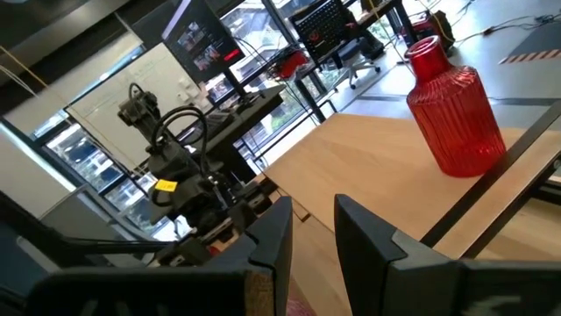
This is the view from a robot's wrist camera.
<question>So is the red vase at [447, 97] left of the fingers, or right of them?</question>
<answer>right</answer>
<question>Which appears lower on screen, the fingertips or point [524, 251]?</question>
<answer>point [524, 251]</answer>
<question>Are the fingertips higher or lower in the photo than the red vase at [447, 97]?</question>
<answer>lower</answer>
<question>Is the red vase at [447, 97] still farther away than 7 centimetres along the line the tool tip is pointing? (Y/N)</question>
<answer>Y</answer>
